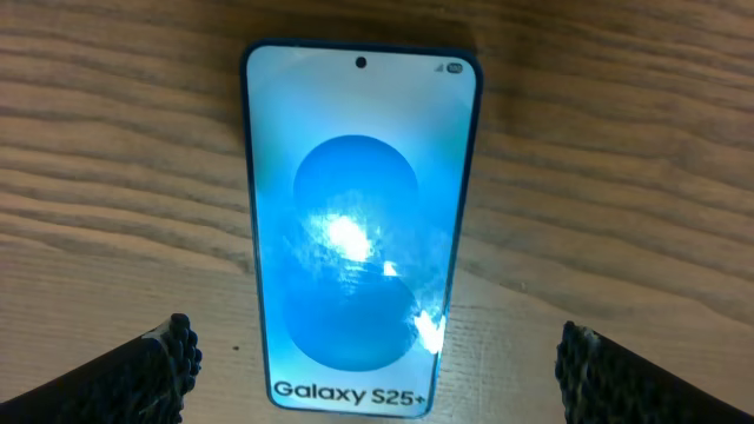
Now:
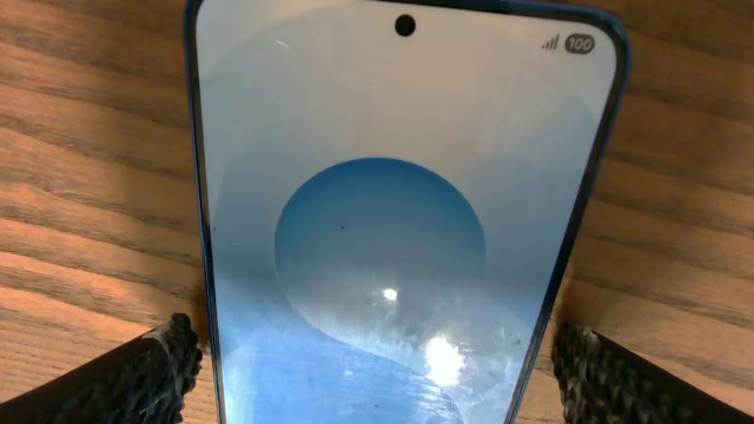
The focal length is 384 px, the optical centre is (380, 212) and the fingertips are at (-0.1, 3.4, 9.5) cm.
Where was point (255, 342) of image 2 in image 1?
[282, 256]
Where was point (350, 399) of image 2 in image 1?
[344, 293]
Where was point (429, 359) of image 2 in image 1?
[392, 261]
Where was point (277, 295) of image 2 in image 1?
[295, 223]
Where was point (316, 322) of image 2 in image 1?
[320, 241]
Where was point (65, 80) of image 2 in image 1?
[166, 99]
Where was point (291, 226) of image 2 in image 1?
[303, 177]
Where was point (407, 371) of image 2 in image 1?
[378, 270]
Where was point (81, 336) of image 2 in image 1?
[167, 266]
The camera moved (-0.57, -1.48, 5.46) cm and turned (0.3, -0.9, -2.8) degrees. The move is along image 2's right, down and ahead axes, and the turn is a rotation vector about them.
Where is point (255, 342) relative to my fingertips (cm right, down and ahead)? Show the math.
Same point in image 1: (282, 256)
Lens distortion: small
Without the rotation = (282, 256) rotated by (-0.3, 0.9, 2.8) degrees = (286, 253)
Parallax in y = 253 - 342 = -89 px
Pixels from centre = 253 - 212 = 41 px
Depth = (focal length × move down - pixels from centre × move ahead) / parallax = (384 × (-1.48) - 41 × 5.46) / (-89) = (-568.32 - 223.86) / (-89) = -792.18 / (-89) = 8.9 cm
Right of the camera = (x - centre x) × depth / focal length = (255 - 380) × 8.9 / 384 = -2.9 cm
Down from the camera = (y - centre y) × depth / focal length = (342 - 212) × 8.9 / 384 = 3.0 cm
Offset = (right, down, depth) - fingertips = (-2.9, 3.0, 8.9) - (-0.1, 3.4, 9.5) = (-2.8, -0.4, -0.6) cm
Would the fingertips close on that exact spot? maybe
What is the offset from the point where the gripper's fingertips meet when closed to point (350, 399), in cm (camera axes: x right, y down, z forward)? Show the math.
Same point in image 1: (344, 293)
Lens distortion: small
Without the rotation = (344, 293) rotated by (-0.3, 0.9, 2.8) degrees = (346, 293)
Parallax in y = 293 - 399 = -106 px
Pixels from centre = 293 - 212 = 81 px
Depth = (focal length × move down - pixels from centre × move ahead) / parallax = (384 × (-1.48) - 81 × 5.46) / (-106) = (-568.32 - 442.26) / (-106) = -1010.58 / (-106) = 9.5 cm
Right of the camera = (x - centre x) × depth / focal length = (350 - 380) × 9.5 / 384 = -0.7 cm
Down from the camera = (y - centre y) × depth / focal length = (399 - 212) × 9.5 / 384 = 4.6 cm
Offset = (right, down, depth) - fingertips = (-0.7, 4.6, 9.5) - (-0.1, 3.4, 9.5) = (-0.6, 1.2, 0.0) cm
Would the fingertips close on that exact spot? maybe
